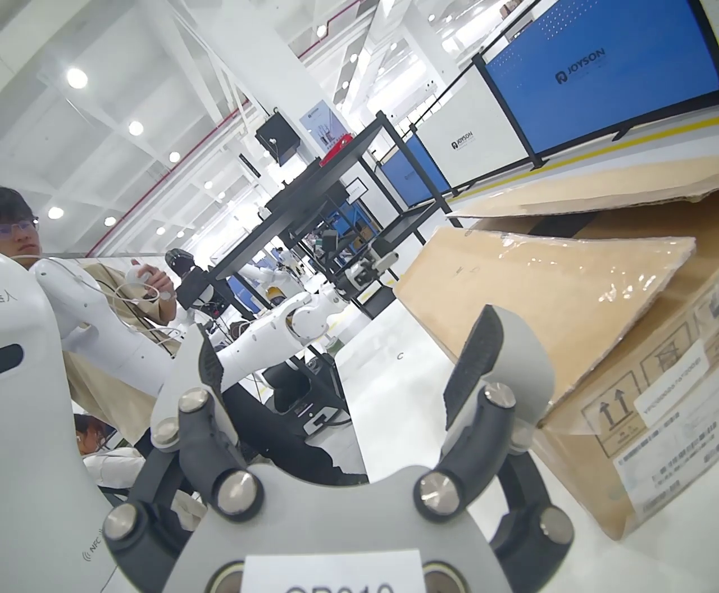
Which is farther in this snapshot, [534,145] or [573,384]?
[534,145]

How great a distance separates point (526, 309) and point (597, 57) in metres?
2.676

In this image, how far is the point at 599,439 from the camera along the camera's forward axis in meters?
0.139

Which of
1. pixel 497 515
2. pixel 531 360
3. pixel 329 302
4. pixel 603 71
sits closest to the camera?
pixel 531 360

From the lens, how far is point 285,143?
3.783m

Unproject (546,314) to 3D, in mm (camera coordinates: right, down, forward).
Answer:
(121, 9, 165)

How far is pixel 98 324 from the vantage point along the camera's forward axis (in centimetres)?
45.6

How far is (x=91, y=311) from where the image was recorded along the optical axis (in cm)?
44.6

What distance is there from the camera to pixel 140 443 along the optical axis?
0.708m

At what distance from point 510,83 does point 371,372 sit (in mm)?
2916

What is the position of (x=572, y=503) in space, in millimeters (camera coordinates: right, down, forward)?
(192, 176, 222)

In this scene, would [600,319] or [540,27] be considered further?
[540,27]

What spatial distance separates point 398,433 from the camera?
1.345 ft

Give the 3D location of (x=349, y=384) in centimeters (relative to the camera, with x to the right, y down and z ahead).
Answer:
(-0.7, 19.3, 60.8)

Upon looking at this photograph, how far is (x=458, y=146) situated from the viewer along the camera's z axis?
315.0cm

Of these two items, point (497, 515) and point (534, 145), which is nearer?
point (497, 515)

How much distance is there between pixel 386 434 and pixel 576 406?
0.338m

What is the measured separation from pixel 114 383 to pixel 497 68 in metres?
3.282

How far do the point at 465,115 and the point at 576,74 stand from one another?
113.0 centimetres

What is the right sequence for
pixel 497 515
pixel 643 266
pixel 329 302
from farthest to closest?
pixel 329 302 > pixel 497 515 > pixel 643 266

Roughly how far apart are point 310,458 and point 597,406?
94.9 cm

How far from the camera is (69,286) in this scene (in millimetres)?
417

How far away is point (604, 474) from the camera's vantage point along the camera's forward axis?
0.148 metres
